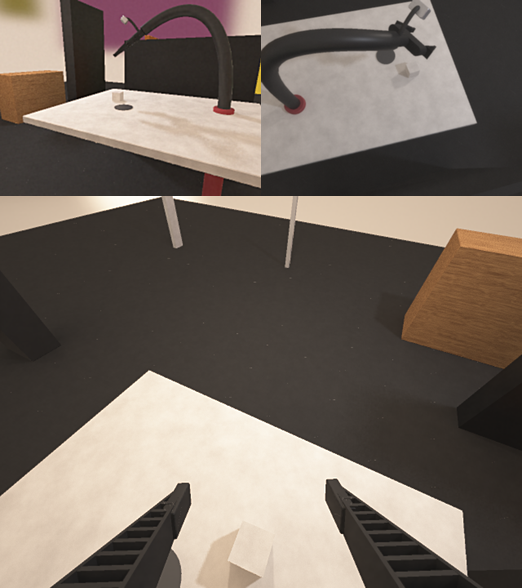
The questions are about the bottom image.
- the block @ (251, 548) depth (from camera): 31 centimetres
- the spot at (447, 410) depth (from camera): 136 centimetres
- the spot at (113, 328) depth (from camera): 175 centimetres
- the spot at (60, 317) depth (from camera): 182 centimetres
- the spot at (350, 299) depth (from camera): 217 centimetres
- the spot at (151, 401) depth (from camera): 53 centimetres
